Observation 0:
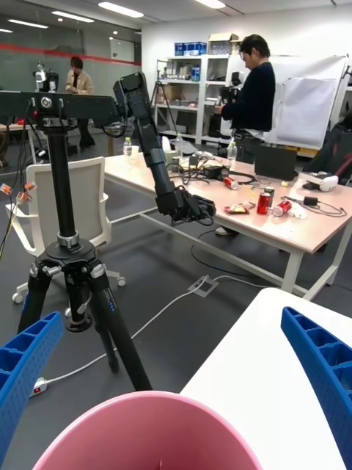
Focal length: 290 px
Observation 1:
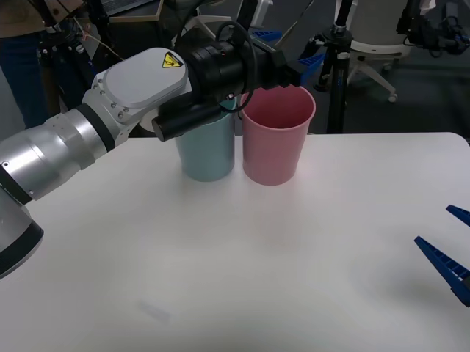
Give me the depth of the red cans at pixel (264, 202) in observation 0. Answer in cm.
around 139 centimetres
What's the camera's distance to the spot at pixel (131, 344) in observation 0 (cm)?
around 67 centimetres
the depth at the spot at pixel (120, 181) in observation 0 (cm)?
around 192 centimetres
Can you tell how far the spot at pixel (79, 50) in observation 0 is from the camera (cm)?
around 615 centimetres
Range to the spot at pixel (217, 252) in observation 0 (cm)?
around 216 centimetres
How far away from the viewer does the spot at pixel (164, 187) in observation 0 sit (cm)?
around 55 centimetres
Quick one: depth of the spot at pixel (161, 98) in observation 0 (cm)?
around 684 centimetres
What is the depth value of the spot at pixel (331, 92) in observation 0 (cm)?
around 471 centimetres
